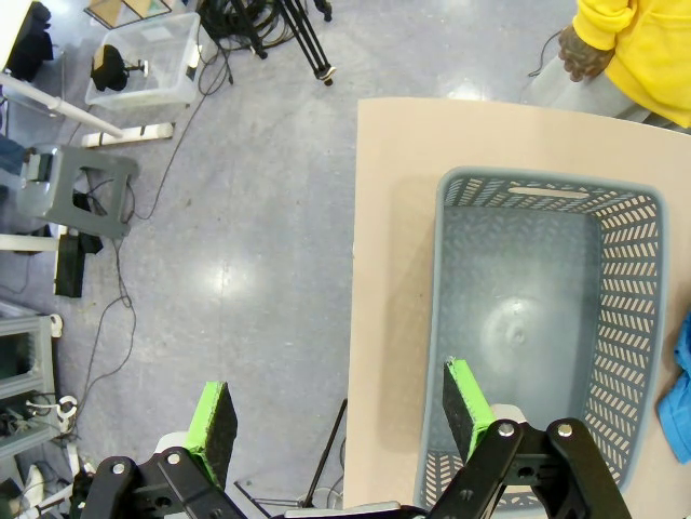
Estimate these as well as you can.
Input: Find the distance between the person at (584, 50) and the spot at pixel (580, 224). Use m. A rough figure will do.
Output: around 0.3m
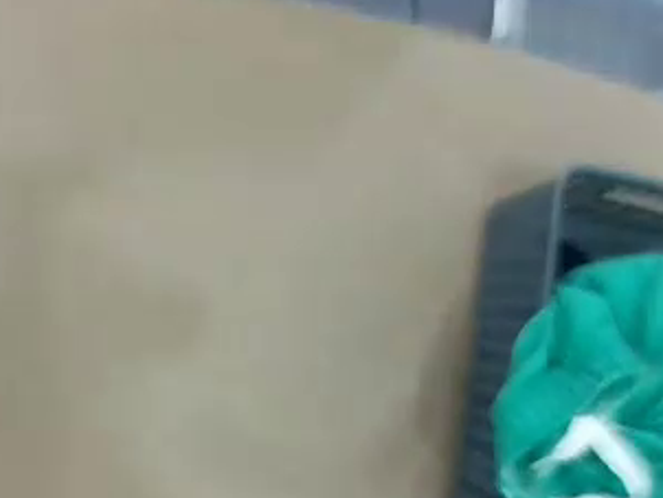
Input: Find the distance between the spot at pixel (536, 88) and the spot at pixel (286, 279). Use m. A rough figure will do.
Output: around 0.3m
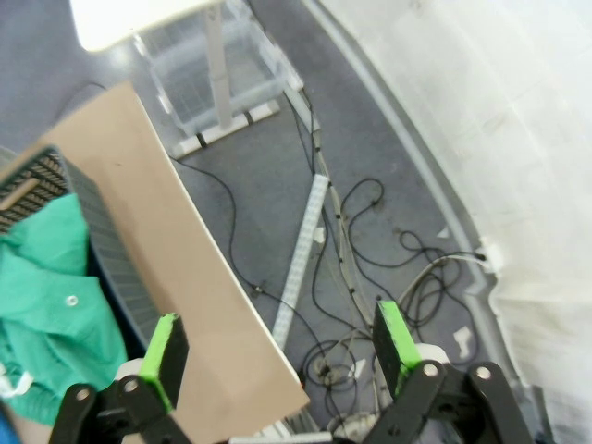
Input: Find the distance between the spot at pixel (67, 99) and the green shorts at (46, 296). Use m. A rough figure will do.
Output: around 1.6m
